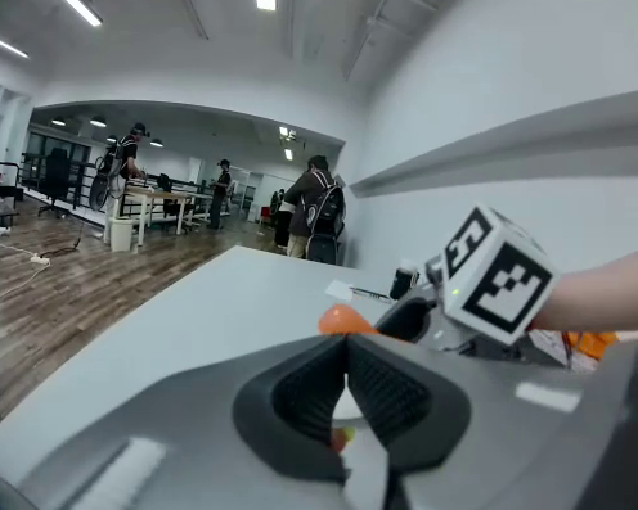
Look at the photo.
depth of the spot at [200, 293]
Answer in cm. Digits only.
41.7
camera to the spot at [174, 231] distance pls
Answer in cm. Digits only.
310.0
For the spot at [436, 123] and the spot at [477, 261], whose distance to the camera is larger?
spot at [436, 123]
Hey, which is nearer the camera, the spot at [480, 140] or the spot at [237, 103]?
spot at [480, 140]
